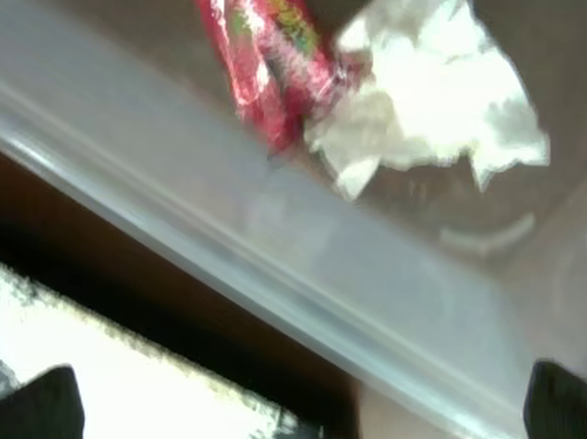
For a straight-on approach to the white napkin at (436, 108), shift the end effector two inches to the right and one inch up.
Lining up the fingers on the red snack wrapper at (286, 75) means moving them zero inches to the left and one inch up.
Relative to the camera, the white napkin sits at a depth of seven inches.
